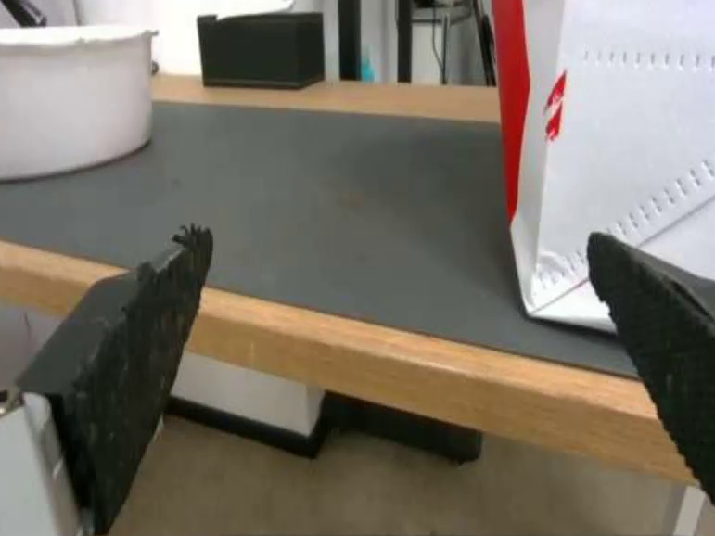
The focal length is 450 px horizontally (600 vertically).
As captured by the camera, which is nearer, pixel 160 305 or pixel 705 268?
pixel 160 305

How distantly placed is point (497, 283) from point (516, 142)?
0.07m

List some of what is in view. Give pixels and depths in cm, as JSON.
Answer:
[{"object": "bag", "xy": [679, 95], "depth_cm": 18.8}]

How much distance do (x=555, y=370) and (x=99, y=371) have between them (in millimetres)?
201

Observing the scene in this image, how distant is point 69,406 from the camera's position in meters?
0.07

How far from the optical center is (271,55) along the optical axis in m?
0.79

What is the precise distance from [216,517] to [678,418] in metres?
1.20

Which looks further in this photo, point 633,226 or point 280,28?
point 280,28

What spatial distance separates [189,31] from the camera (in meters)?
0.97

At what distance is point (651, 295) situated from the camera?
0.321 feet

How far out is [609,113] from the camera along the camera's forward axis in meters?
0.20

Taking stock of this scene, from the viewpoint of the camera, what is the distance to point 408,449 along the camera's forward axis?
124.5 cm

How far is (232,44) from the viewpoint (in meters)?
0.81

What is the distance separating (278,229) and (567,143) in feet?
0.69

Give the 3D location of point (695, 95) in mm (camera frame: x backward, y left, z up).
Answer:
(-186, -143, 55)

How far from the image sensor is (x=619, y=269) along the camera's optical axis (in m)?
0.11

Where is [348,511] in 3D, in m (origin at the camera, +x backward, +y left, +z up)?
(-1.117, 0.023, -0.442)

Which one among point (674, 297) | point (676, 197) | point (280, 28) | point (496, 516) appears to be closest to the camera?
point (674, 297)
